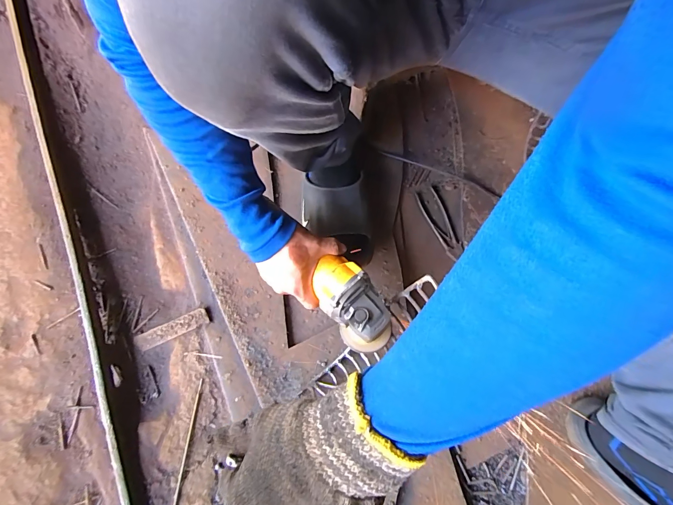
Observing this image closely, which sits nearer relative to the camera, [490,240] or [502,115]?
[490,240]

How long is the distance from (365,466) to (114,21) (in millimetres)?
389

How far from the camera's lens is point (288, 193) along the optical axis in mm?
621

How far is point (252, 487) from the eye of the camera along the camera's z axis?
0.232 m

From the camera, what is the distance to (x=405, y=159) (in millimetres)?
643

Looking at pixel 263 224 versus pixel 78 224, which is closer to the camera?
pixel 263 224

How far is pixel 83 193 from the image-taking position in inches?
24.14

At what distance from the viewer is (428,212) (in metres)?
0.624

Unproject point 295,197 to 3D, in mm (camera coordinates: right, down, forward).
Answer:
(-76, -102, 629)

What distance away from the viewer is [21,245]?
58.7 centimetres

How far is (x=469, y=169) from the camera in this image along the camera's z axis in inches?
24.97

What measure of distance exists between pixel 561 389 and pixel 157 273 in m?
0.594

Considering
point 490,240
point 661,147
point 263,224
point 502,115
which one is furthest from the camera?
point 502,115

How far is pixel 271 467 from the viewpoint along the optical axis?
0.234 meters

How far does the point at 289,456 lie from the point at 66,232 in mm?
543

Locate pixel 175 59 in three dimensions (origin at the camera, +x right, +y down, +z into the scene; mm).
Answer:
(-87, -104, 183)

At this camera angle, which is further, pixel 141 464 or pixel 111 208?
pixel 111 208

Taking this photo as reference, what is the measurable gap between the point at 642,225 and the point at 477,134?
0.603 meters

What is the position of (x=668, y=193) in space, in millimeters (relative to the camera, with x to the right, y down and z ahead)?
(115, -20, 118)

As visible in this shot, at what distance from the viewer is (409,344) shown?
0.675 feet

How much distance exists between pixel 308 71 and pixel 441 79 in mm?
602

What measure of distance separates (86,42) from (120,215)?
1.199 ft

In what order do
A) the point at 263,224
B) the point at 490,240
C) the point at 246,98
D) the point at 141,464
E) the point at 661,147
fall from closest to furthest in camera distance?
1. the point at 661,147
2. the point at 490,240
3. the point at 246,98
4. the point at 263,224
5. the point at 141,464
